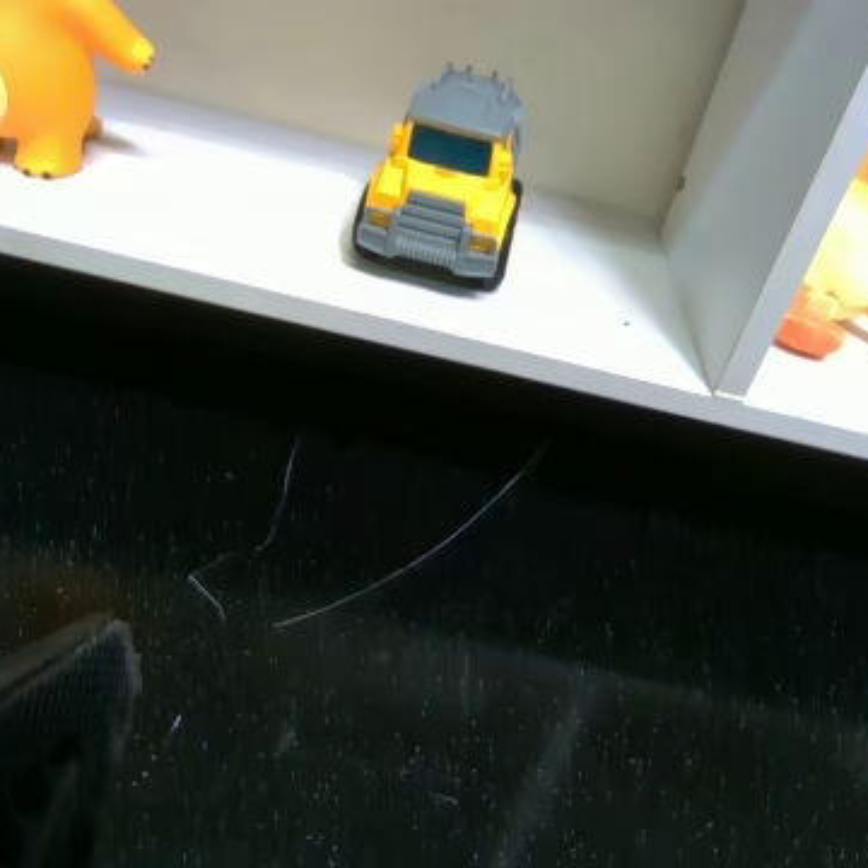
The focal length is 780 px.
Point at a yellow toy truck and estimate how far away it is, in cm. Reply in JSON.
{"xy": [444, 191], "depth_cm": 29.4}
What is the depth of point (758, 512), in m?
0.408
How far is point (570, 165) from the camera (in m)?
0.454
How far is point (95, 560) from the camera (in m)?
0.288
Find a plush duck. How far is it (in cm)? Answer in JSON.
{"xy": [857, 276], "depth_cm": 34.2}
